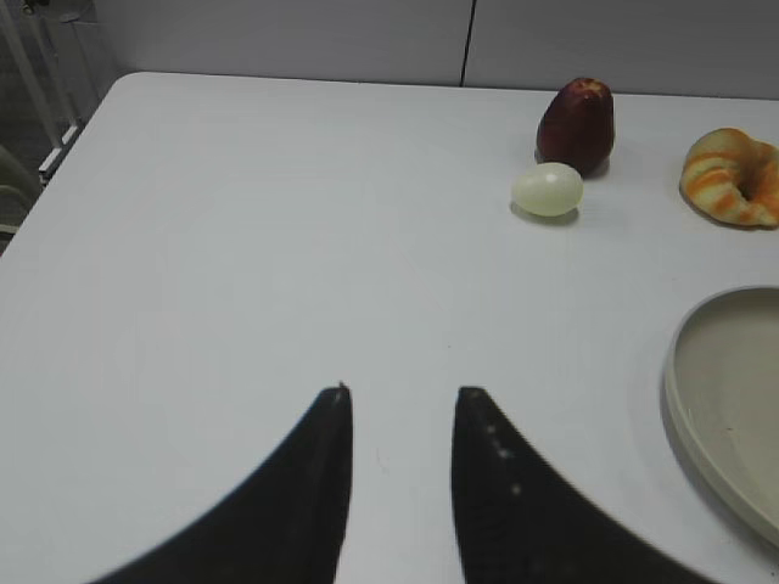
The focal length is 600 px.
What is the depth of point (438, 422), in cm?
36.1
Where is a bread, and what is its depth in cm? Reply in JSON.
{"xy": [730, 179], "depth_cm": 49.6}
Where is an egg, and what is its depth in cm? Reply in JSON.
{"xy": [547, 190], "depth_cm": 47.4}
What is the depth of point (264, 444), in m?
0.349
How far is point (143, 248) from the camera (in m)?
0.456
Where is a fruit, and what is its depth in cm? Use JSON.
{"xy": [578, 125], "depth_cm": 50.3}
